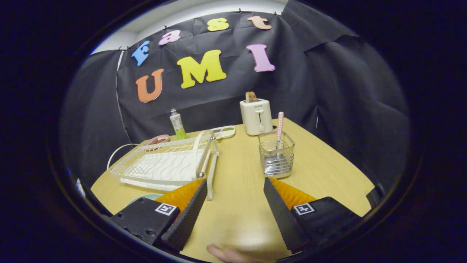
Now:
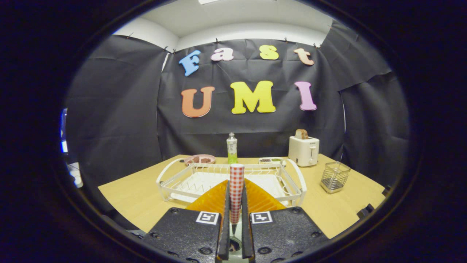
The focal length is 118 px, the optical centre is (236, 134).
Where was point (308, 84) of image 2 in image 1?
[263, 46]
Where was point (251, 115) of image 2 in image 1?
[201, 86]
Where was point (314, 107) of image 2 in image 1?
[272, 68]
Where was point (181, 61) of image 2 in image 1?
[133, 54]
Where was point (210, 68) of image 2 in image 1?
[158, 52]
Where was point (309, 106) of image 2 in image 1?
[265, 67]
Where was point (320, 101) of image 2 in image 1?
[282, 62]
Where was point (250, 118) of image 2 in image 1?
[200, 89]
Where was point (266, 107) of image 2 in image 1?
[215, 75]
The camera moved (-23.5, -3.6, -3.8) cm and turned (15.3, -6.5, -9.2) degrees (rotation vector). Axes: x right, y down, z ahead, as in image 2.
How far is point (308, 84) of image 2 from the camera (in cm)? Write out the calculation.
Same point in image 1: (263, 46)
Lens distortion: too large to triangulate
Depth by eye ≈ 80.0 cm
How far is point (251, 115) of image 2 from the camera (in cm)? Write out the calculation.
Same point in image 1: (201, 86)
Lens distortion: too large to triangulate
Depth by eye ≈ 88.7 cm
